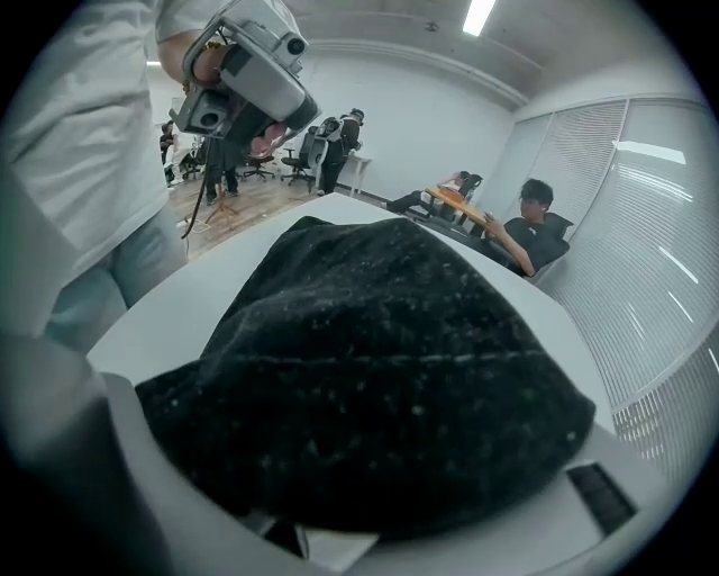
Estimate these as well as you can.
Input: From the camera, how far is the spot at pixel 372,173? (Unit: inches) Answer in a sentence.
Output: From where the picture was taken, the spot at pixel 372,173 is about 116 in away.
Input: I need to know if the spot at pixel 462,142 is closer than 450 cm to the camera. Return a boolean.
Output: true
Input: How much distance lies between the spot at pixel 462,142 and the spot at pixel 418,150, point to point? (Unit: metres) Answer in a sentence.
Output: distance from the spot at pixel 462,142 to the spot at pixel 418,150 is roughly 0.76 m
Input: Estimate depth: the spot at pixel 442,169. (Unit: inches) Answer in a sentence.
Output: In camera coordinates, the spot at pixel 442,169 has a depth of 98 in.
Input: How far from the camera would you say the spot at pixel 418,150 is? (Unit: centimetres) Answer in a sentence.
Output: Measured from the camera, the spot at pixel 418,150 is 245 cm away.
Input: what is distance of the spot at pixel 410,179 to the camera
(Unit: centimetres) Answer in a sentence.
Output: From the viewpoint of this photo, the spot at pixel 410,179 is 278 cm away.
